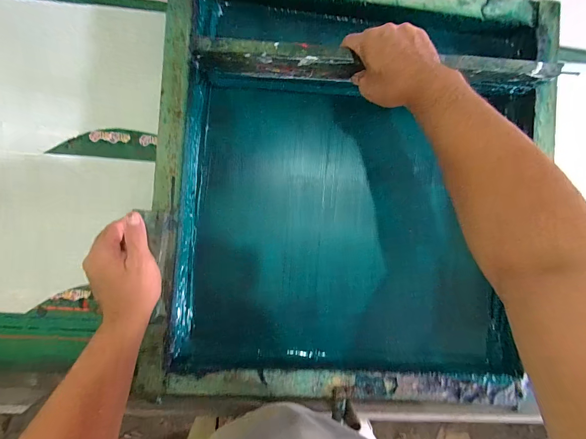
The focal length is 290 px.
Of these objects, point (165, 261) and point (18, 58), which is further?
point (18, 58)

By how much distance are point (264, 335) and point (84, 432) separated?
0.766 ft

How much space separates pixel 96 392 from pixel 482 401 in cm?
53.9

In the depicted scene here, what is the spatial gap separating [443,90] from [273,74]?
24.7cm

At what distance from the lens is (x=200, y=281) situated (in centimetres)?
45.8

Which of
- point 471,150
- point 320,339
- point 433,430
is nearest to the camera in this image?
point 471,150

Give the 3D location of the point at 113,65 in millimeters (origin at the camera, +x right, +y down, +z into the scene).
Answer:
(-296, -255, 473)

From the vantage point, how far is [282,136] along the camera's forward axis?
18.93 inches

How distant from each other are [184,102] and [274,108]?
0.138m

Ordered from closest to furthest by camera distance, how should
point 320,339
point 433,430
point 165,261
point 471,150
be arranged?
point 471,150, point 165,261, point 320,339, point 433,430

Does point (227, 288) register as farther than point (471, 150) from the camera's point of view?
Yes

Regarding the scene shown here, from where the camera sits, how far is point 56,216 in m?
0.462

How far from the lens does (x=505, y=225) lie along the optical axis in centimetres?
25.4

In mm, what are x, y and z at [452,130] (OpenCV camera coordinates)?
(166, -93, 301)

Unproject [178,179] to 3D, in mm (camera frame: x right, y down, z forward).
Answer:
(-170, -60, 427)

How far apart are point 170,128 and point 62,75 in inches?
8.80

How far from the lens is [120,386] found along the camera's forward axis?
31.6 cm

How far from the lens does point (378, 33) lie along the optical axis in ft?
1.142

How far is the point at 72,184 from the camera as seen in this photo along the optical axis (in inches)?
18.10

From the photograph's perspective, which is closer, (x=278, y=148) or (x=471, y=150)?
(x=471, y=150)

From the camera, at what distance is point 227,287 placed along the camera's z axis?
1.509 ft

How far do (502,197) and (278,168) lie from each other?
317 millimetres

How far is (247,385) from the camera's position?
425 mm
